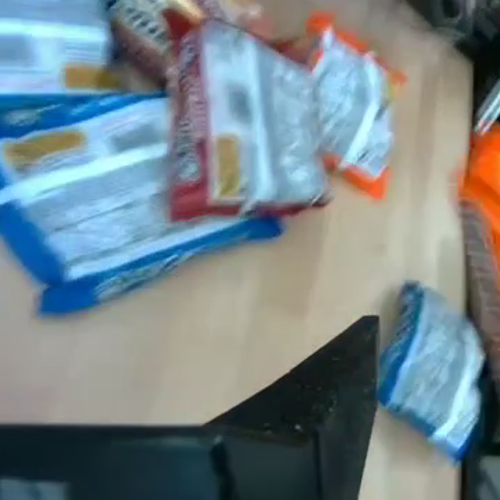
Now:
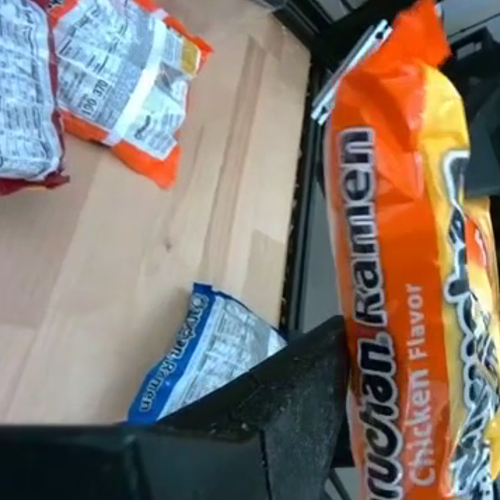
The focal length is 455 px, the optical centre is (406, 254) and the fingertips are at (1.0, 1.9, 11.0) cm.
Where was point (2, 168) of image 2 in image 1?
[293, 196]
